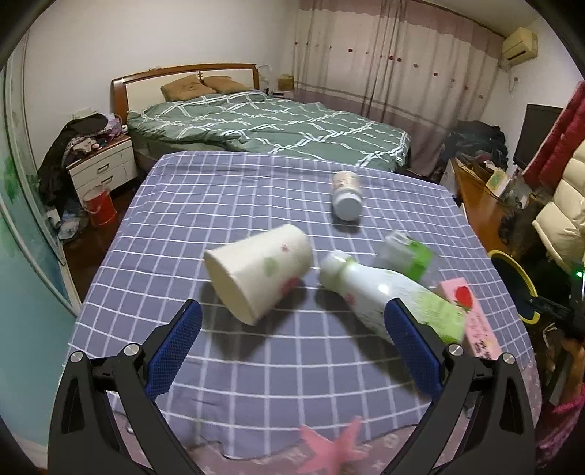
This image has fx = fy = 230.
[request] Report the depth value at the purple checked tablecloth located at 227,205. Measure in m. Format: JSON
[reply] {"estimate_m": 0.318}
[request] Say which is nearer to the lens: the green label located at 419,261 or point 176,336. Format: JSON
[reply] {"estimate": "point 176,336"}
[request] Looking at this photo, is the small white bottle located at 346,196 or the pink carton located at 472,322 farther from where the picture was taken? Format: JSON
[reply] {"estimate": "small white bottle"}
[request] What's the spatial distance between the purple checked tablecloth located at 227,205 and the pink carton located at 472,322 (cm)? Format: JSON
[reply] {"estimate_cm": 34.6}
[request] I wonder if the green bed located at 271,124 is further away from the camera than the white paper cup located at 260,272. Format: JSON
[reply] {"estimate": true}
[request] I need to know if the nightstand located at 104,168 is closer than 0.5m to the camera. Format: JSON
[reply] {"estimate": false}
